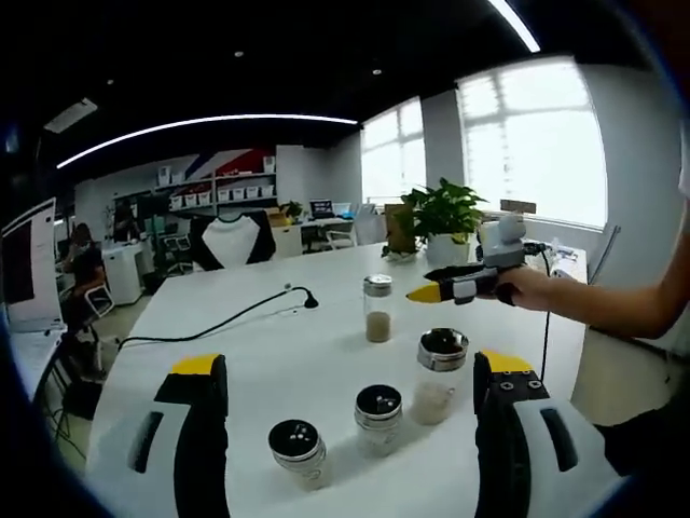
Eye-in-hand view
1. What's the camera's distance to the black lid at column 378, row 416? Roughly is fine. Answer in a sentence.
The scene depth at the black lid at column 378, row 416 is 16 centimetres.
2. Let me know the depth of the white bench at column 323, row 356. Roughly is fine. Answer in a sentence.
The distance from the camera to the white bench at column 323, row 356 is 38 centimetres.
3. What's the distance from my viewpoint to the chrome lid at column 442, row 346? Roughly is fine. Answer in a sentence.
In camera coordinates, the chrome lid at column 442, row 346 has a depth of 20 centimetres.
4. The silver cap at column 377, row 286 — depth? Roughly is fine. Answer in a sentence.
The estimated depth of the silver cap at column 377, row 286 from the camera is 39 centimetres.
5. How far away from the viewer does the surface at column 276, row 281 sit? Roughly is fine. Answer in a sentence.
The distance between the lens and the surface at column 276, row 281 is 78 centimetres.
